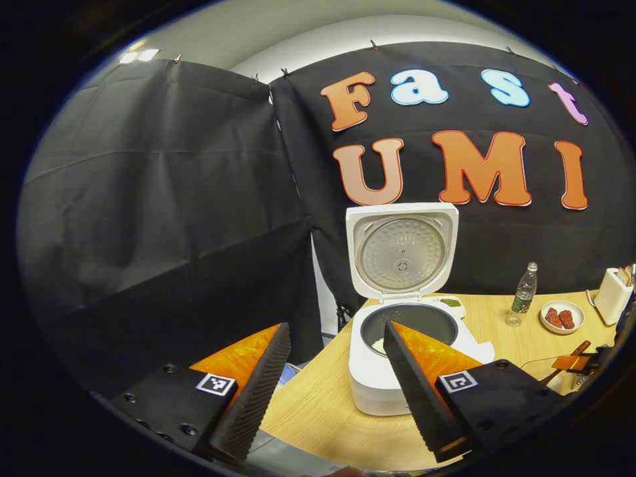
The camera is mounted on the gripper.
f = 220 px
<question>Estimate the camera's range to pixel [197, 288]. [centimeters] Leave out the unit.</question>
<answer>58.6</answer>
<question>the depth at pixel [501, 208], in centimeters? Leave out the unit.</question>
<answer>52.3</answer>
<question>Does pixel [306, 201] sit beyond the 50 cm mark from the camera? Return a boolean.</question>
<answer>true</answer>
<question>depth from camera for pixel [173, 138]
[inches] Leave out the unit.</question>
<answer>21.0</answer>
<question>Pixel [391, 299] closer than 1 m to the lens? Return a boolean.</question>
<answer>true</answer>
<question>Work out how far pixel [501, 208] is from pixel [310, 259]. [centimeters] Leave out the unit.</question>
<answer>98.1</answer>
